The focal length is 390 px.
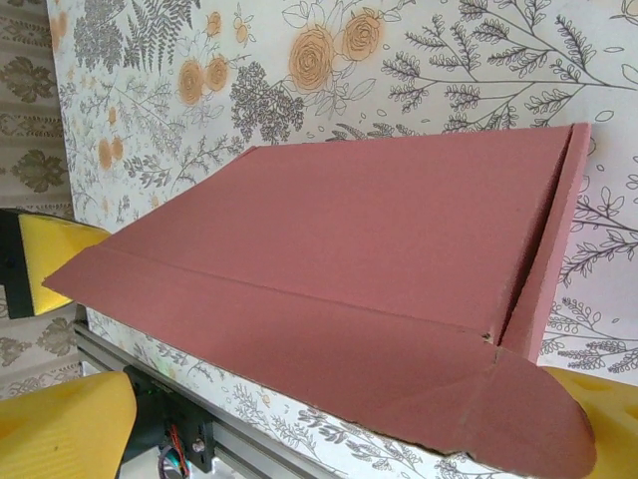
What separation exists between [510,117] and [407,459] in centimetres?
21.9

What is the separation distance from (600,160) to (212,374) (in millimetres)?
372

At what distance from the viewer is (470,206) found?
0.411ft

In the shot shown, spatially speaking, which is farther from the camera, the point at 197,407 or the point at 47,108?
the point at 47,108

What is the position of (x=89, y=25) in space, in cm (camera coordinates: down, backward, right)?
(-26.4, -47.6, -28.8)

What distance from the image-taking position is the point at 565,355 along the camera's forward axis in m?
0.186

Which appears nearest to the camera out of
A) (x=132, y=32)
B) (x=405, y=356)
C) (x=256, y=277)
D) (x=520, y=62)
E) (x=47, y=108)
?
(x=405, y=356)

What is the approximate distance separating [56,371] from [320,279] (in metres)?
0.750

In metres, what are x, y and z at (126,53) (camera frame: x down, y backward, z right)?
(-0.205, -0.426, -0.216)

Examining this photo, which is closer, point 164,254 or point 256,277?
point 256,277

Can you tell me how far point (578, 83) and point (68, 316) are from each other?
0.776 m

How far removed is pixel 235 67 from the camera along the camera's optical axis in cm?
31.2

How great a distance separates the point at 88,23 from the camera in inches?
18.78

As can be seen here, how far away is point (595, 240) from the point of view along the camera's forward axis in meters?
0.172

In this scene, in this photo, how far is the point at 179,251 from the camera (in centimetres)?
15.7

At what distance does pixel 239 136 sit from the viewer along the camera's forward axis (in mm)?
320

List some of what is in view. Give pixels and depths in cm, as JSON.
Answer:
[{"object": "paper box", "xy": [379, 249], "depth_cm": 11.7}]

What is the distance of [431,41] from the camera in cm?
20.8
